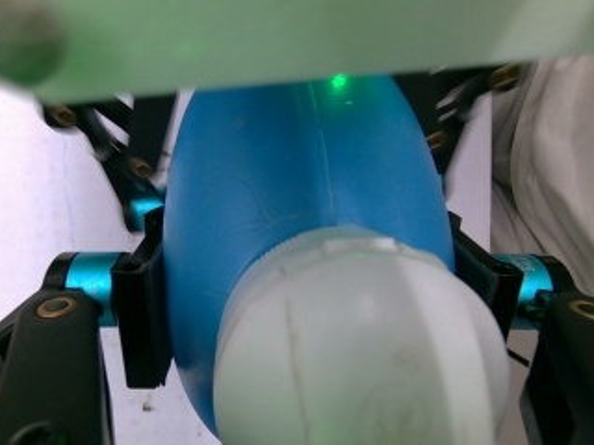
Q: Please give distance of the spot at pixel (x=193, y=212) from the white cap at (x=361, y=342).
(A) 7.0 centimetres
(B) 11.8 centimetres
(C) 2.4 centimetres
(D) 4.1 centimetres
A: (D) 4.1 centimetres
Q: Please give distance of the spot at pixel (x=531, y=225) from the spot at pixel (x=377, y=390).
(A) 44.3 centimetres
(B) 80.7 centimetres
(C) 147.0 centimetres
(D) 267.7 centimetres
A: (A) 44.3 centimetres
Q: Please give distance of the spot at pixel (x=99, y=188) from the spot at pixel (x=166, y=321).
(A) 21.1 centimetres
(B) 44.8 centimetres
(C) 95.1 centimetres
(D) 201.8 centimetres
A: (A) 21.1 centimetres
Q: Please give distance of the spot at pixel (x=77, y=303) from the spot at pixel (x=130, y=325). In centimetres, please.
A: 1.2 centimetres
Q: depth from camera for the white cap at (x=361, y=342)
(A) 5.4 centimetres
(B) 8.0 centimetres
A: (A) 5.4 centimetres
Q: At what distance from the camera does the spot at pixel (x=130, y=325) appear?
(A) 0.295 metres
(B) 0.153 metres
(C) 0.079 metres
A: (C) 0.079 metres
